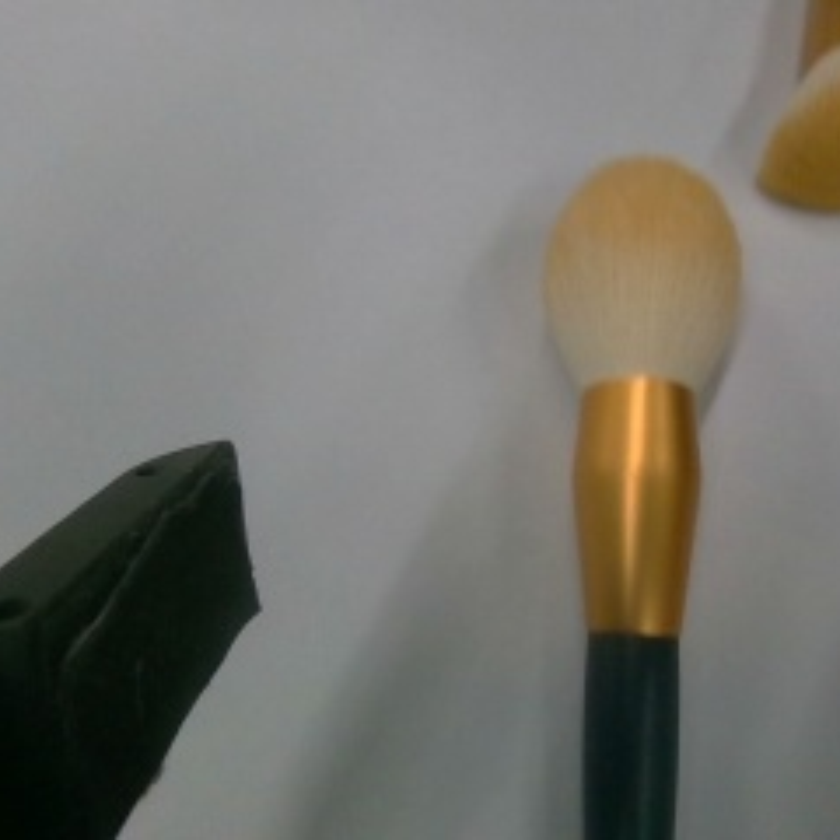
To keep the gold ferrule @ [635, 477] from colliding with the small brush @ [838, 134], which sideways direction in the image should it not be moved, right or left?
right
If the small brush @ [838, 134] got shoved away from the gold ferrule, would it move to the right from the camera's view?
yes
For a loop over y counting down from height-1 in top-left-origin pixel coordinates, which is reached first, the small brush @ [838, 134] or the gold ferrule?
the gold ferrule
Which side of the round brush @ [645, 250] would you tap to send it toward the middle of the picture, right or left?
right
